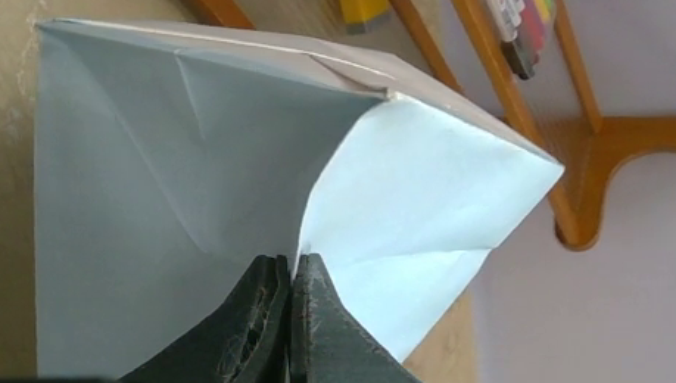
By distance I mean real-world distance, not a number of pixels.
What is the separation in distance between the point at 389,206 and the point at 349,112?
0.04 metres

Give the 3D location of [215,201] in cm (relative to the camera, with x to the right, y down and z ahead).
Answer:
(-3.0, 0.2, 15.7)

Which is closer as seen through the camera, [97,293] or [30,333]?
[97,293]

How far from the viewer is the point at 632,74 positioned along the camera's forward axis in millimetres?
622

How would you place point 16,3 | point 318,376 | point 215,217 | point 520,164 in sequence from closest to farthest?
point 318,376 < point 215,217 < point 520,164 < point 16,3

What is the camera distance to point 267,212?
0.15 m

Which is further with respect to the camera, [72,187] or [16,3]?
[16,3]

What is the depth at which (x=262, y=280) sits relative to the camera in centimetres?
12.2

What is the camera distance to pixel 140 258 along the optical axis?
171 millimetres

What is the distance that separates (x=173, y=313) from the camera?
0.17 meters

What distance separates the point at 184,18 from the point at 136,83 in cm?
25.8

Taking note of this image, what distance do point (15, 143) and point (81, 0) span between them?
8.6 cm

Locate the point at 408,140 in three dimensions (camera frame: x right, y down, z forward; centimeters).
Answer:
(1.7, -1.2, 15.0)

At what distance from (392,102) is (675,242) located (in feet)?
2.04

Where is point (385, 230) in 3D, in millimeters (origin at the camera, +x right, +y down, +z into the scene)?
(12, 10, 167)

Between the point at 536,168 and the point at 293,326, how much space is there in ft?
0.40

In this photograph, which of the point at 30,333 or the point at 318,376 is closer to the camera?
the point at 318,376

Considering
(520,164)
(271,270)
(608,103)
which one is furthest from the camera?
(608,103)

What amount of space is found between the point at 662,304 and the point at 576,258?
9.6 centimetres

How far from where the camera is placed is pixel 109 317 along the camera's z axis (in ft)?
0.58

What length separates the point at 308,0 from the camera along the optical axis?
48.3cm

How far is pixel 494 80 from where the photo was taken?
42.4 cm

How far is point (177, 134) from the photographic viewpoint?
15.7 cm
